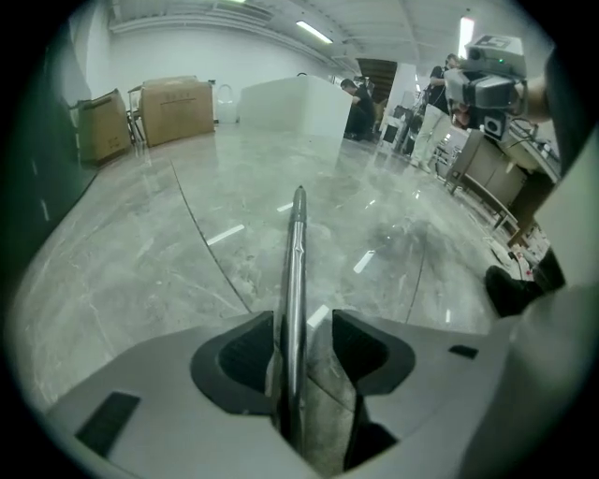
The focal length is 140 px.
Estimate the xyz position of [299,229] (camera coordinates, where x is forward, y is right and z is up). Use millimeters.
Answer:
(165, -3, 15)

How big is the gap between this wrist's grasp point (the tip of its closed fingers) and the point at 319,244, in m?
0.08

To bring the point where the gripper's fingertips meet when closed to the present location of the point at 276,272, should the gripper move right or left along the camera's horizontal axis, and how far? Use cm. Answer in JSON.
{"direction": "left", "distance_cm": 3.4}

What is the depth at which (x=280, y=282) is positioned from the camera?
133 millimetres

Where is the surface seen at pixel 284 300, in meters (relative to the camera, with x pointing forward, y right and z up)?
(0.121, -0.016, -0.053)

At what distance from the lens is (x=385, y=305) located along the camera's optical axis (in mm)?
128

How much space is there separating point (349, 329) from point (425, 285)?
163 mm

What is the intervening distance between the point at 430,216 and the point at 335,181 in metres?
0.29

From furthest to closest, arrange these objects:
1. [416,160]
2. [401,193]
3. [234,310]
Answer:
[416,160] > [401,193] > [234,310]

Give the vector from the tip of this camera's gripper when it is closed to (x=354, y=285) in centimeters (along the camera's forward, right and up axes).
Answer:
(3.1, 4.7, 0.7)

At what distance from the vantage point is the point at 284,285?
0.431 feet

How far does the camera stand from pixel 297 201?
21.0 centimetres

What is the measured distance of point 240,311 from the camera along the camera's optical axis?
108mm

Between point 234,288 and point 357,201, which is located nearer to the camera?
point 234,288

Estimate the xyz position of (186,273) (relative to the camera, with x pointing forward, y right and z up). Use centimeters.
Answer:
(11.9, -11.8, -3.2)

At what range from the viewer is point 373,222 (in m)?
0.23

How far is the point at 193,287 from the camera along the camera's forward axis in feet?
0.36

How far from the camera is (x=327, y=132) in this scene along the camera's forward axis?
134.8cm

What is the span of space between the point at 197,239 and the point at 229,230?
0.04m

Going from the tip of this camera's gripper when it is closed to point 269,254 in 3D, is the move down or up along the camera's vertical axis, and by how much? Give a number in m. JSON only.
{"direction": "up", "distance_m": 0.039}

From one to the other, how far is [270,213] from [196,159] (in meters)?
0.42

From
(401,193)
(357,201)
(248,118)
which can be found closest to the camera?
(357,201)

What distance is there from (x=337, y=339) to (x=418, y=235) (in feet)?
0.89

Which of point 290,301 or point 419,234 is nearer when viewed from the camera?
point 290,301

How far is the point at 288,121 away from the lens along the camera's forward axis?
1.19 m

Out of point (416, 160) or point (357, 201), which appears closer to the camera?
point (357, 201)

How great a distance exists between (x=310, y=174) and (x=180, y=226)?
312 mm
